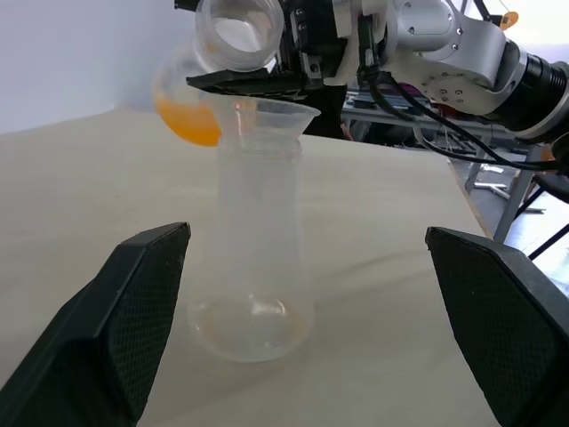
Question: Tell me if the point at 499,97 is nearer to the camera than 20 in. (yes/no)
Answer: yes

Question: From where the camera sits, does the point at 497,112 lie nearer than the point at 264,41? (yes/no)
Answer: no

Question: Tell me if the point at 492,116 is beyond 20 in from the camera. (yes/no)
Answer: no

